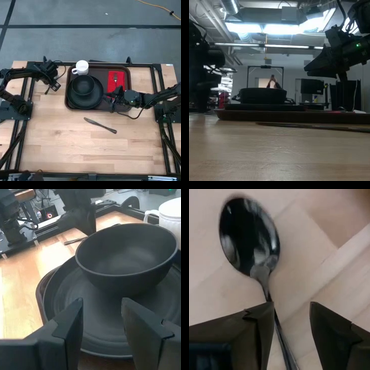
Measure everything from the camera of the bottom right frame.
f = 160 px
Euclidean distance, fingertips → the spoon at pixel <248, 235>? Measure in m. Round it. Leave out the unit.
0.05

